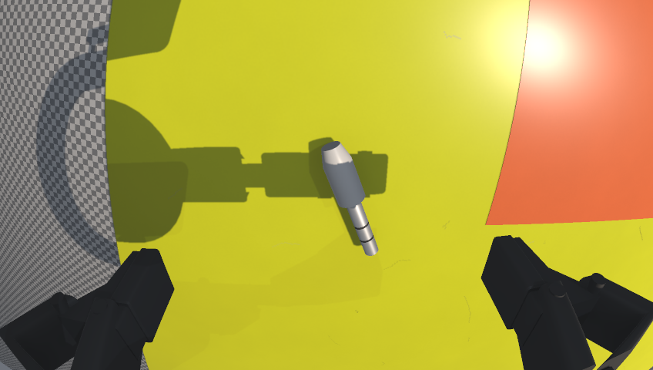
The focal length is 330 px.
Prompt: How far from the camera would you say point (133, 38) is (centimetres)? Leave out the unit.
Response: 10.5

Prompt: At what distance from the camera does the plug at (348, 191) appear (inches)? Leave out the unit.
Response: 4.9

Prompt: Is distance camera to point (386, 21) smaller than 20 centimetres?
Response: Yep.

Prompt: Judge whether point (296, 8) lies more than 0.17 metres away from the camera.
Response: Nope.

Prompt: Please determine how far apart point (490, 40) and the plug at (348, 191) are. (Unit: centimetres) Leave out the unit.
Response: 8.0

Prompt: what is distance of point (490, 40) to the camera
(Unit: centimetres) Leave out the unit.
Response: 10.4

